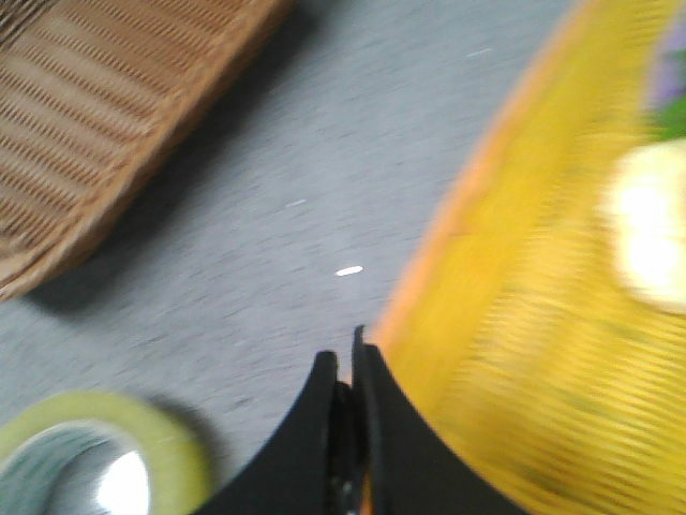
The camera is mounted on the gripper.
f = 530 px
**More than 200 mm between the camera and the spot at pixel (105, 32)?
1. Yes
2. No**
1

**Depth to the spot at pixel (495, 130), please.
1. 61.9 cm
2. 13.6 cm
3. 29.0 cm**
3

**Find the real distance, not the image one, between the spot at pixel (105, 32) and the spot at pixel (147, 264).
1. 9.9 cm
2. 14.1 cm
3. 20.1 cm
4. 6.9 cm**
3

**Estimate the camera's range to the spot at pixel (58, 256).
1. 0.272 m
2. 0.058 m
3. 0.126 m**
1

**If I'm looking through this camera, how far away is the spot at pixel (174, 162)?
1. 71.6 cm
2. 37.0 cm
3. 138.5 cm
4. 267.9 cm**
2

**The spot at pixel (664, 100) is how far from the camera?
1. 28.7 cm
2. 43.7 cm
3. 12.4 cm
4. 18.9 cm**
1

